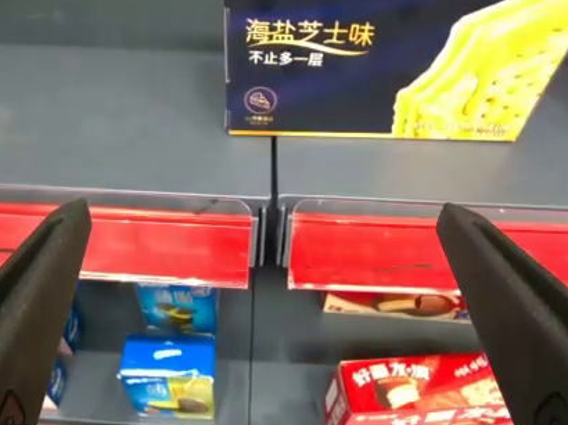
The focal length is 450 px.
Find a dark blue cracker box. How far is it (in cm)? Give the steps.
Position in the image: (389, 57)
Opposite edges: (225, 60), (561, 60)
Size in the image = 561 − 225 = 336 px
Physical size ≈ 16.4 cm
Depth = focal length × physical size / size in the image = 450 × 16.4 / 336 = 22.0 cm
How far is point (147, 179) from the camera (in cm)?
24.0
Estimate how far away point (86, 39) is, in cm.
32.6
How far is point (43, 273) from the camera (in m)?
0.092
